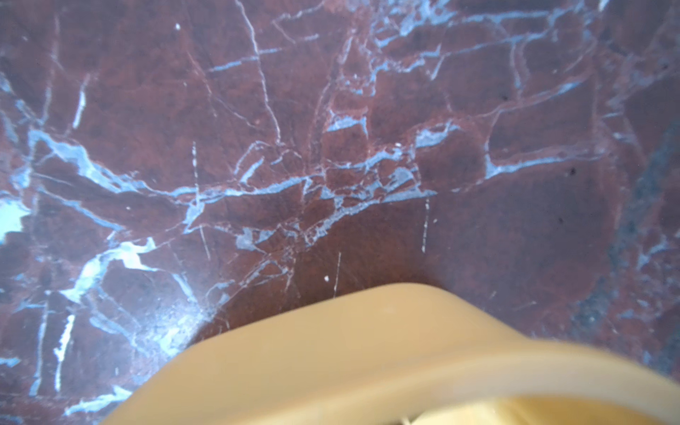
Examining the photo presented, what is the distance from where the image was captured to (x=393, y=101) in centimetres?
9.6

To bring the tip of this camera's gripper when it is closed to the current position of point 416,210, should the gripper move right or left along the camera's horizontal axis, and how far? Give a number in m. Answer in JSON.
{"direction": "right", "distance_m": 0.036}

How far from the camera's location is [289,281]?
3.93 inches

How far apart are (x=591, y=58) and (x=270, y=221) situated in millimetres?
143

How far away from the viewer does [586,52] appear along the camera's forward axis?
3.78 inches

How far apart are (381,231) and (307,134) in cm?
4.8

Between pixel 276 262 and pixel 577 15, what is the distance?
0.15 metres

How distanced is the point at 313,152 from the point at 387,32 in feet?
0.17

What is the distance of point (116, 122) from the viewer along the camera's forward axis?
94mm

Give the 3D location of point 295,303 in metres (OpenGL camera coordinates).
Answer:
(-0.015, -0.035, -0.101)

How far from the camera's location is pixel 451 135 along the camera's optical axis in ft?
0.32

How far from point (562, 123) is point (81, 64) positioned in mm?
191

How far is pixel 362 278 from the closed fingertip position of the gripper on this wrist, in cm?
3.0

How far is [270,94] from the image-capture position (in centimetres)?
9.4

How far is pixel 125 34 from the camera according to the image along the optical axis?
0.299 feet

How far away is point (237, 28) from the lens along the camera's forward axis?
0.09 m

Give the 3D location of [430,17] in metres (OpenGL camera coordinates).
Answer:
(0.039, 0.072, -0.094)

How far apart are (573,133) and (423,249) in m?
0.08

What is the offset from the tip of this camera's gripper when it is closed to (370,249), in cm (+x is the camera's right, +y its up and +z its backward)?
(1.7, 3.7, -0.5)

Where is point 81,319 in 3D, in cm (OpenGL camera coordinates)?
(-10.3, -4.1, -9.9)

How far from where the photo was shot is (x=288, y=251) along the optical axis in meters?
0.10
